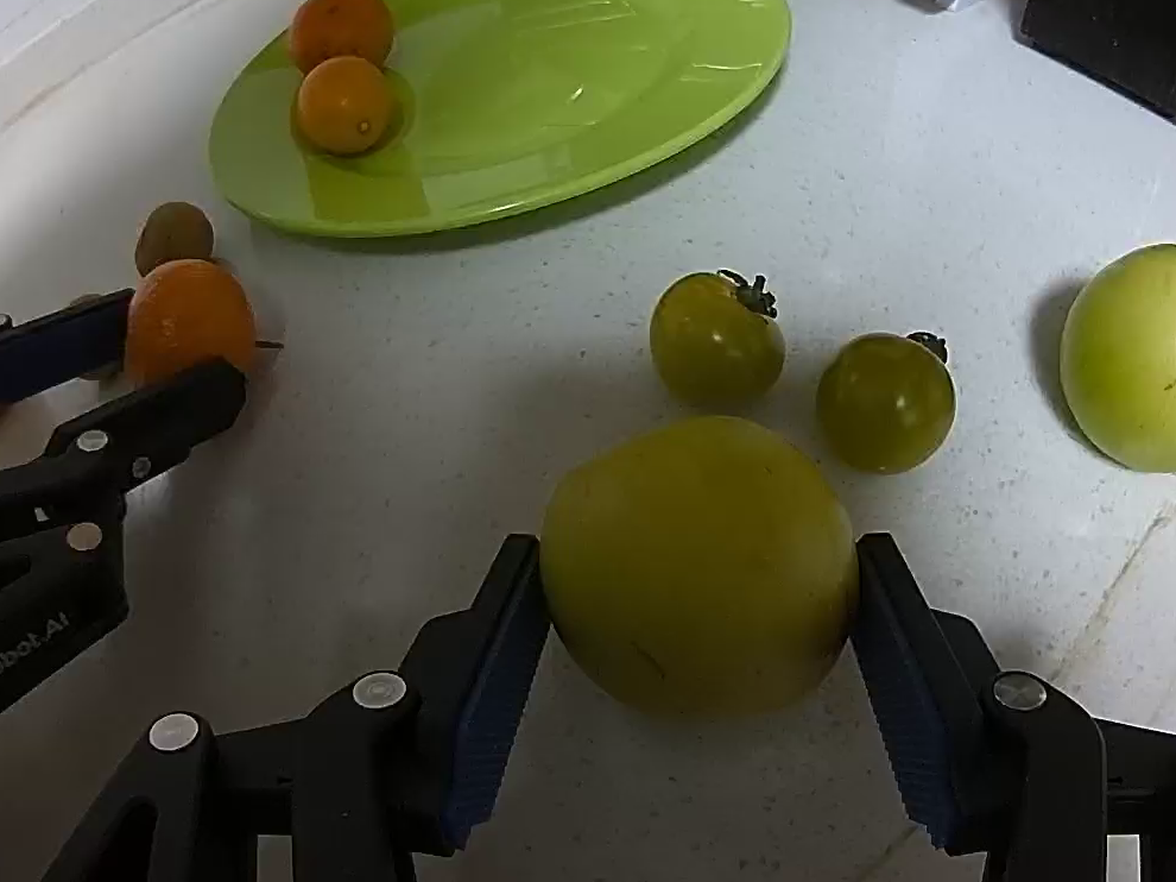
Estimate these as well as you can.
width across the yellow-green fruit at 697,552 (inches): 2
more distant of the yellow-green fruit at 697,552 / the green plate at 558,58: green plate
